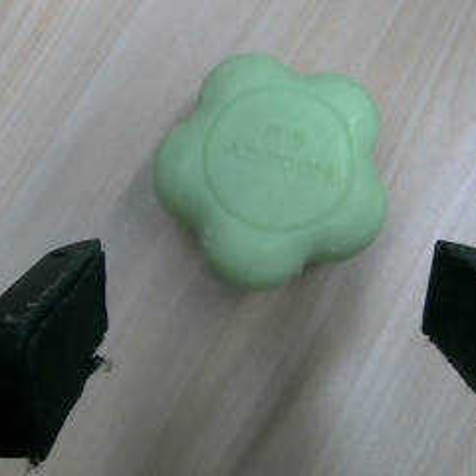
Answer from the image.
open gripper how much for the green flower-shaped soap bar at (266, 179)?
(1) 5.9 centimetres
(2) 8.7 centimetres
1
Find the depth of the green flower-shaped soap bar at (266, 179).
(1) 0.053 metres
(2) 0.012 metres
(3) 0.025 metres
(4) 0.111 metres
4
